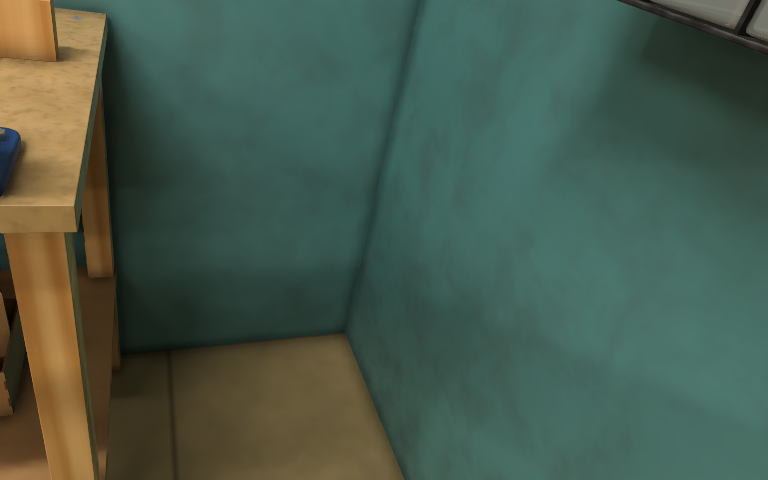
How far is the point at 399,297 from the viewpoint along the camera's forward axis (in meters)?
1.298

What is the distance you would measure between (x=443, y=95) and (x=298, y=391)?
846 millimetres

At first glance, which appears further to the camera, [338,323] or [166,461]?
[338,323]

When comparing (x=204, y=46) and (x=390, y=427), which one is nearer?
(x=204, y=46)

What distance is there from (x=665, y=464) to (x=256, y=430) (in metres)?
0.957

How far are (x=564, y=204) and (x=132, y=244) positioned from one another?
0.966 metres

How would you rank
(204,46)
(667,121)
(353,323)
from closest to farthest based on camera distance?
(667,121) < (204,46) < (353,323)

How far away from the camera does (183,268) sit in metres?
1.348

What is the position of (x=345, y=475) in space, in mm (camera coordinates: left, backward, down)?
(89, -1274, 544)

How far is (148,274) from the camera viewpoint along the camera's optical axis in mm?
1324

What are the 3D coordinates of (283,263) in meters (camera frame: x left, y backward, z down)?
(0.263, -1.443, 0.062)

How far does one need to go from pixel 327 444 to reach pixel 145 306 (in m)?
0.565

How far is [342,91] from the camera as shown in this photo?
1.224 metres

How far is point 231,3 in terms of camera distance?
104.6cm

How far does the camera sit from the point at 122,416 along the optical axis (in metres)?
1.282

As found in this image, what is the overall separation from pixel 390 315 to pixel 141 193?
63.3 centimetres

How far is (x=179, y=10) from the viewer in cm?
102.3

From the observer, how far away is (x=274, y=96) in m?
1.178

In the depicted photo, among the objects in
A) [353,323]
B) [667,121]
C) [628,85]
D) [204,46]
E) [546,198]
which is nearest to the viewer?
[667,121]

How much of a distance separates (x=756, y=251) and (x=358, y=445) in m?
1.043

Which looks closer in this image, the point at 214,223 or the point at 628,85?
the point at 628,85

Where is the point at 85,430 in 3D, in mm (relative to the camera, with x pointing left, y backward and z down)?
(374, -691, 239)

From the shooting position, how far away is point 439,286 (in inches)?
43.98
